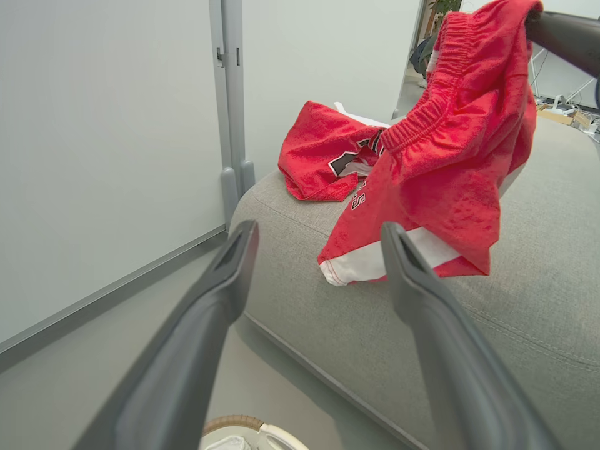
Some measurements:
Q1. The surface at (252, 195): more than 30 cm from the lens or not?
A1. yes

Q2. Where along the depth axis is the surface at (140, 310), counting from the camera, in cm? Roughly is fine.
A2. 67 cm

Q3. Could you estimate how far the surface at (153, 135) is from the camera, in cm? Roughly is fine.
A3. 57 cm

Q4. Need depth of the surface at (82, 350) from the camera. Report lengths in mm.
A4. 583 mm

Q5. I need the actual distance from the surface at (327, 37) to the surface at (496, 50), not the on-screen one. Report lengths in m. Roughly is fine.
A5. 0.78 m

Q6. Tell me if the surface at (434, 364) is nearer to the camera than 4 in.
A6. yes

